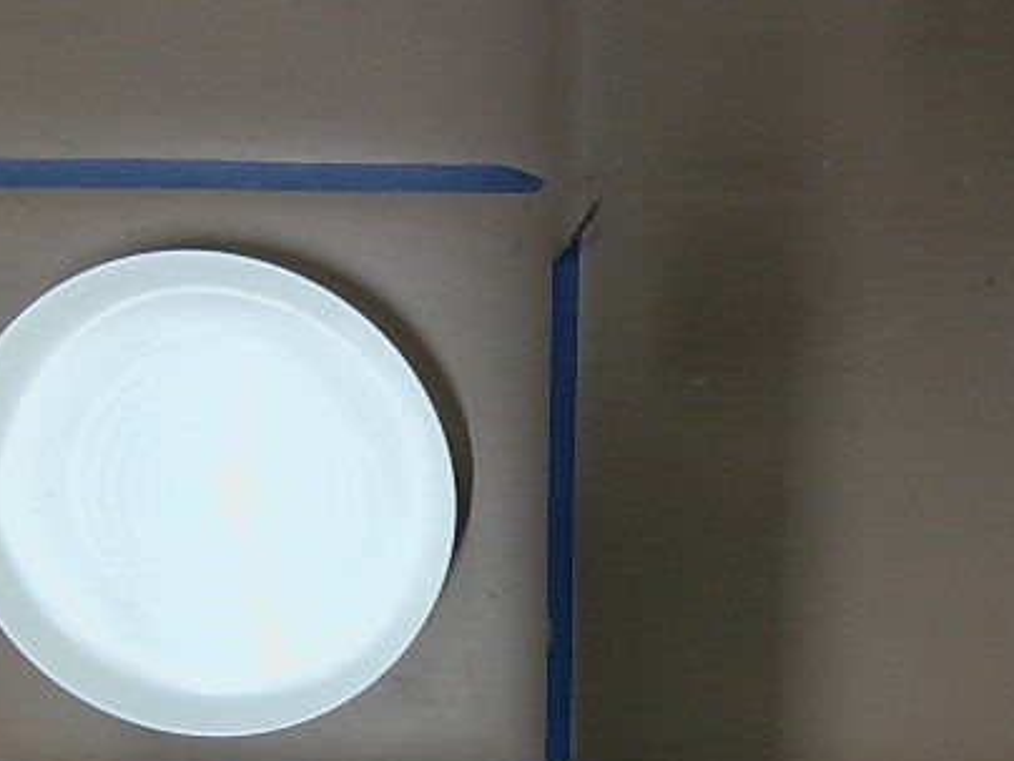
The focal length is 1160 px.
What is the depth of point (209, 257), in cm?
41.3
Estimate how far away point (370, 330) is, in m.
0.42
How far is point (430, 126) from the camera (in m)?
0.41
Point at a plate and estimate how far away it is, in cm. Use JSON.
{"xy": [207, 491], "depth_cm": 44.0}
